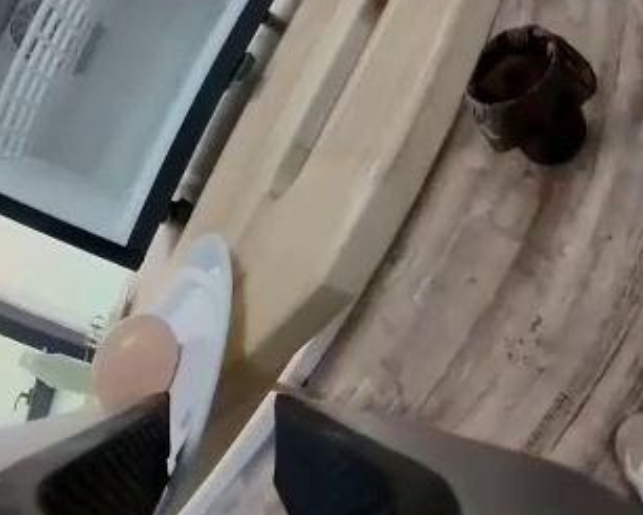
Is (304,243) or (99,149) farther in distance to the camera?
(99,149)

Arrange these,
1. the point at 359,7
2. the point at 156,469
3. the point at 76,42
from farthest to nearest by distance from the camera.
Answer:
the point at 76,42
the point at 359,7
the point at 156,469

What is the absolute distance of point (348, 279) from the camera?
0.092 metres

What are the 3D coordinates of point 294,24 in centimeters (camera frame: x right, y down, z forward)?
(-1.4, -21.6, 25.5)

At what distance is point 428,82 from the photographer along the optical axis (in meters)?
0.083

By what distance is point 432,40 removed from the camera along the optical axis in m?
0.084

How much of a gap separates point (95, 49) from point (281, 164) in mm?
420

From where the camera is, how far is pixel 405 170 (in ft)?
0.288

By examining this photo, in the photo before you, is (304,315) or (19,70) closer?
(304,315)

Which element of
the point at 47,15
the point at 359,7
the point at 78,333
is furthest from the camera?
the point at 78,333

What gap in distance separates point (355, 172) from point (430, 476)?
0.078 metres

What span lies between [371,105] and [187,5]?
18.03 inches

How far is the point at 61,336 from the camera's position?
0.916m

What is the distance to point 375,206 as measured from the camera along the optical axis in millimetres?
88

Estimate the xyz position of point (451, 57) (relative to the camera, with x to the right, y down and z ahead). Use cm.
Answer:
(4.0, -5.5, 8.3)

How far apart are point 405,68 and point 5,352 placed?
62.34 inches

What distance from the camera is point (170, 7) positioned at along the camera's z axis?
34.7 cm

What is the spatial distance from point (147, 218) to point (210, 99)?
0.407 feet

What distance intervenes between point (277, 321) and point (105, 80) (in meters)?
0.465

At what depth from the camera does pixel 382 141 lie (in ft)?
0.289

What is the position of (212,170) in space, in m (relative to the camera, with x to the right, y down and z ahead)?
(-0.102, -0.084, 0.283)

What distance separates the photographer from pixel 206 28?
1.244ft

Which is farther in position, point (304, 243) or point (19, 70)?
point (19, 70)
